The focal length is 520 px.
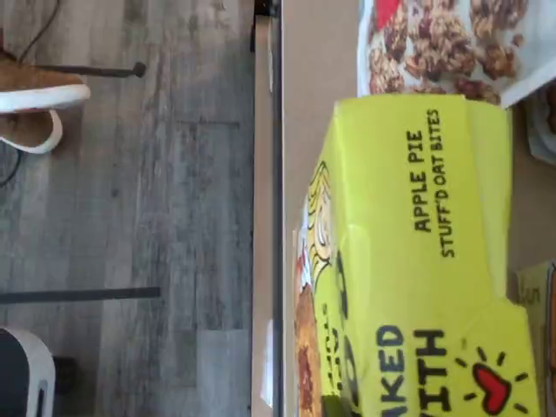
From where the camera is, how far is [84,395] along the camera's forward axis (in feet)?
3.053

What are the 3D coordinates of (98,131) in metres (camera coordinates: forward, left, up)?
(1.074, 0.381, 0.176)

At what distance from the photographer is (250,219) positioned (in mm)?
1052

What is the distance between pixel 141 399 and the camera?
0.937 metres

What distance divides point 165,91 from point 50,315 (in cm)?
50.1

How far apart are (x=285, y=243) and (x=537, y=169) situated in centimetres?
15.7

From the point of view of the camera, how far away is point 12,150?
1049 mm

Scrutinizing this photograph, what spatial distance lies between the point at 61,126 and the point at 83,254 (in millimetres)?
258

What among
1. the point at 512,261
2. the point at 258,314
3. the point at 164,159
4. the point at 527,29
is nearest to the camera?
the point at 527,29

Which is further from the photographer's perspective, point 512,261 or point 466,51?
point 512,261

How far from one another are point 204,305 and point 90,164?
36.5cm

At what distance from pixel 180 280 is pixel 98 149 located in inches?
12.46

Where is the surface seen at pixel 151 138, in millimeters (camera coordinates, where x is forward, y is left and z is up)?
(1079, 275, 163)

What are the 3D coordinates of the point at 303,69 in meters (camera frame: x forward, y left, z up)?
(0.321, -0.011, 0.090)

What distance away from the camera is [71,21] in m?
1.143

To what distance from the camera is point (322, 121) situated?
0.312 meters

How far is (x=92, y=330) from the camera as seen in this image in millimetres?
963

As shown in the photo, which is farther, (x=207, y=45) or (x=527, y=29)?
(x=207, y=45)

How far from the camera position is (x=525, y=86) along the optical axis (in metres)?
0.207

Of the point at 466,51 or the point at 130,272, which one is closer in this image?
the point at 466,51

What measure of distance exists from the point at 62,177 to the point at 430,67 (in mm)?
946

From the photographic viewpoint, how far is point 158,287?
3.263 feet

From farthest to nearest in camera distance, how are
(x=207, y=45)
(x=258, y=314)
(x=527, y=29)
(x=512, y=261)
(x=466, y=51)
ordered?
1. (x=207, y=45)
2. (x=258, y=314)
3. (x=512, y=261)
4. (x=466, y=51)
5. (x=527, y=29)
